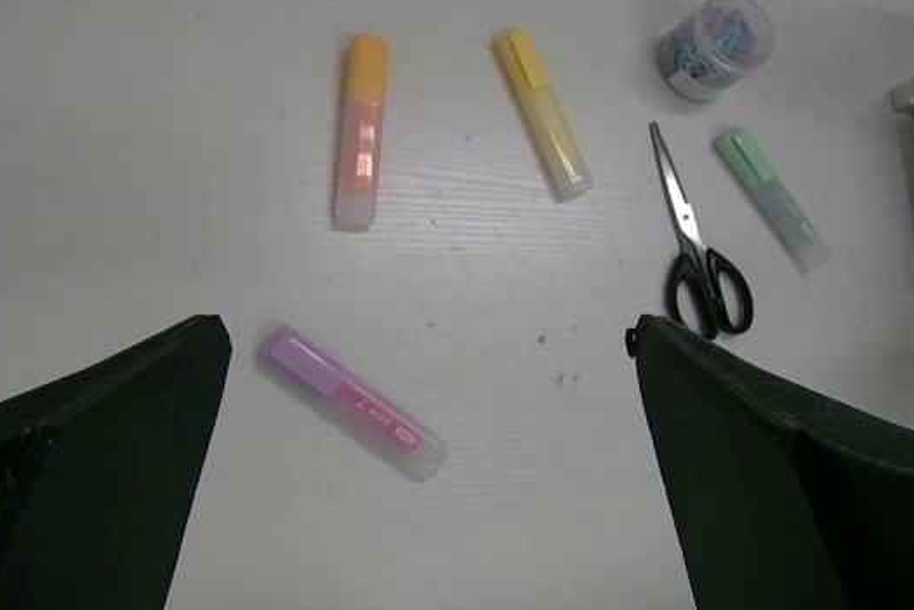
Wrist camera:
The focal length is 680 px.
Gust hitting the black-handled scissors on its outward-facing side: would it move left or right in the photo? left
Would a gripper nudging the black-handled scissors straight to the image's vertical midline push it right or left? left
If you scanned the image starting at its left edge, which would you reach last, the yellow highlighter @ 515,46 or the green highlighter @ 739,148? the green highlighter
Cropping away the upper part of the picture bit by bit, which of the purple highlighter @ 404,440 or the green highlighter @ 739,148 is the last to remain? the purple highlighter
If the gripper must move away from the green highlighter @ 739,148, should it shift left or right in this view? left
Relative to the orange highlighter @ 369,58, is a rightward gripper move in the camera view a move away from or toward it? away from
